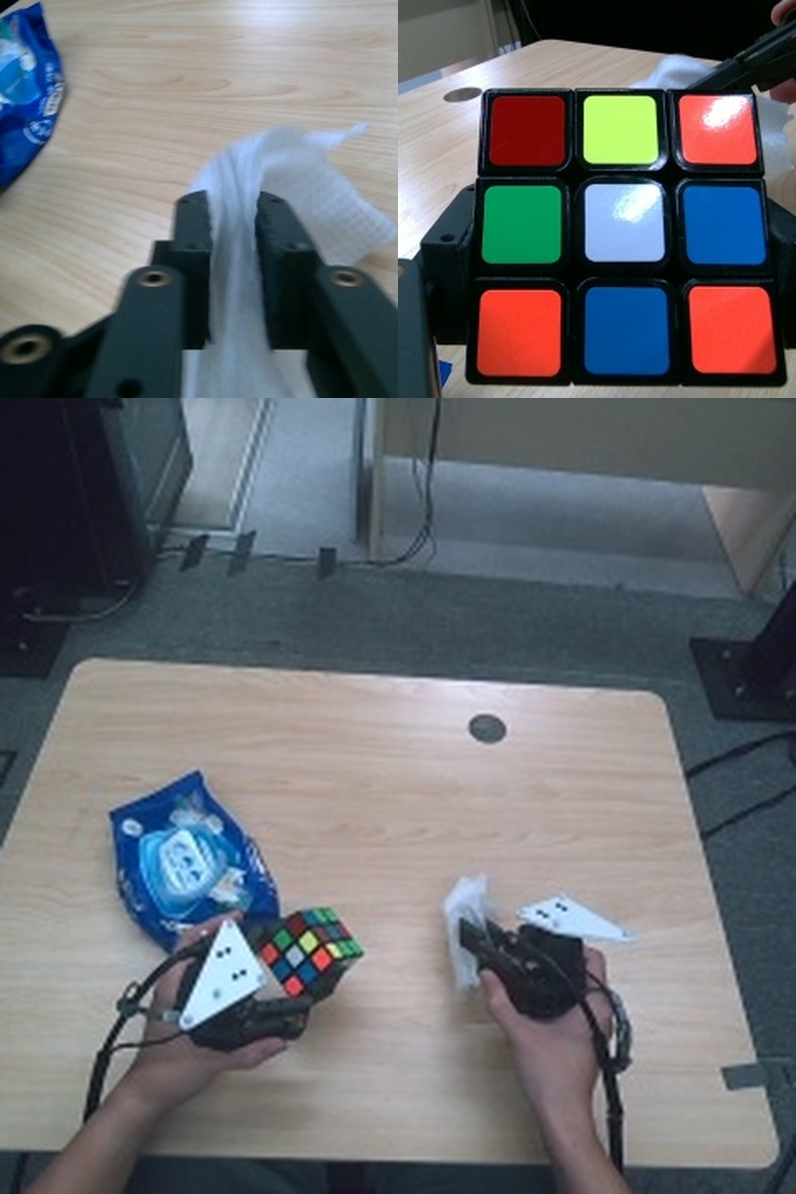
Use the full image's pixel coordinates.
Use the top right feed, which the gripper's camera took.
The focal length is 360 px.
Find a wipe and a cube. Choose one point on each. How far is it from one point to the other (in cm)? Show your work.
Wipe: pixel (680, 70), depth ~ 22.0 cm
Cube: pixel (624, 237), depth ~ 7.5 cm
Gap in the image plane ~ 10.5 cm
Depth gap = 22.0 - 7.5 = 14.5 cm
Total distance = sqrt(gap in the image plane**2 + depth gap**2) = sqrt(10.5**2 + 14.5**2) = 17.9 cm
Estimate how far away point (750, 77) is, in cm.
19.1
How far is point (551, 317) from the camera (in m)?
0.07
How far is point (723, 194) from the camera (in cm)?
7.5
